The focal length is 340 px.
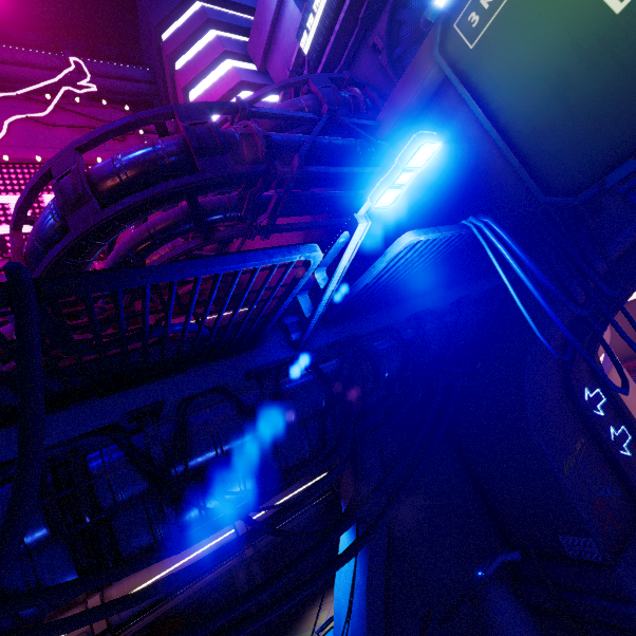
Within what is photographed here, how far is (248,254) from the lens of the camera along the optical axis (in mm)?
2601

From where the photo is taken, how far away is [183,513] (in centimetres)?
539

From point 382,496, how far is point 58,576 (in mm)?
7509

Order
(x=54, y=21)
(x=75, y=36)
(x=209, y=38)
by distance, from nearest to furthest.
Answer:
1. (x=209, y=38)
2. (x=75, y=36)
3. (x=54, y=21)

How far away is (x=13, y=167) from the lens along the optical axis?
52.0 ft

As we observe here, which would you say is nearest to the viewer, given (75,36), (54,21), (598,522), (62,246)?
(62,246)

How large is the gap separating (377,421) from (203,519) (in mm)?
4176

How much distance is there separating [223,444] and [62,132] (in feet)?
67.4

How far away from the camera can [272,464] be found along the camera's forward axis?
6259mm

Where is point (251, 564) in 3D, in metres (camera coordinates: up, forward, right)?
(-10.37, 14.04, -2.76)

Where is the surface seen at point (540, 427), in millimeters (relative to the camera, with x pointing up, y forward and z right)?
(-3186, 9653, 6467)

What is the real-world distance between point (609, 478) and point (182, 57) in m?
29.0

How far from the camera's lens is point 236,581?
13.7m

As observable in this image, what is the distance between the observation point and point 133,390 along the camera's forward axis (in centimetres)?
388

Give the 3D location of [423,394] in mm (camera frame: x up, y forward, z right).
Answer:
(-2038, 8869, 2791)

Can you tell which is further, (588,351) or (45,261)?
(588,351)

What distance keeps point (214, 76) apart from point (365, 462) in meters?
22.1

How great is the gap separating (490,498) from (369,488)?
4.74 meters

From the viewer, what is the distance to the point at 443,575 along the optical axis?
31.4 feet

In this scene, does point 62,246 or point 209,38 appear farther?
point 209,38

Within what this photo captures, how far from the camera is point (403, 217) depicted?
11375mm

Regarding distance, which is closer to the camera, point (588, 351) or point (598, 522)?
point (598, 522)

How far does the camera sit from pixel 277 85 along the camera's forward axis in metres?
11.1
